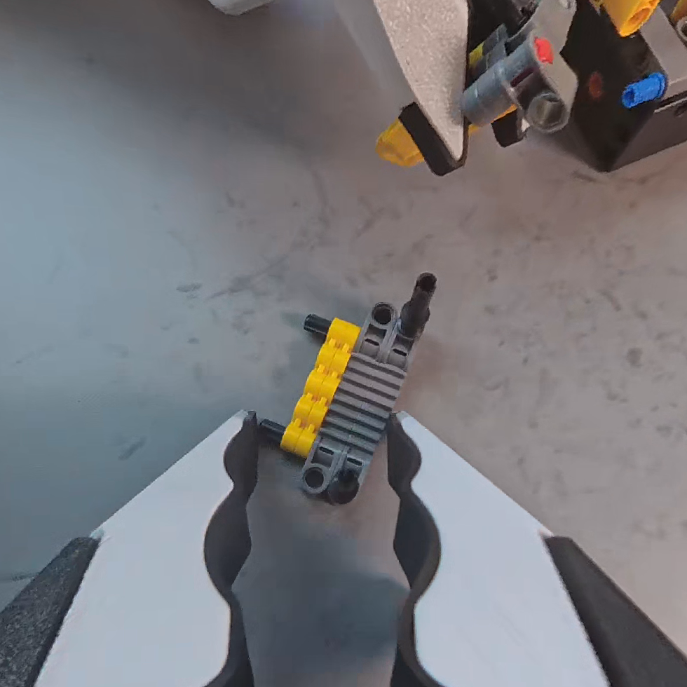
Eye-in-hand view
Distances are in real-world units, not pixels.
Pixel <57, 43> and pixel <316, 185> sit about 9.0 centimeters from each other.
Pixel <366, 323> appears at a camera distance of 16.0 centimeters.
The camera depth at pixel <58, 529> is 14.2 centimeters.
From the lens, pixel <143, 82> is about 19.1 centimeters away.
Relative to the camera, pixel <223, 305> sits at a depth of 16.7 centimeters.
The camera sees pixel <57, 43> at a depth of 19.4 centimeters.
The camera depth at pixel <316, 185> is 18.1 centimeters.
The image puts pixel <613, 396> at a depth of 16.2 centimeters.
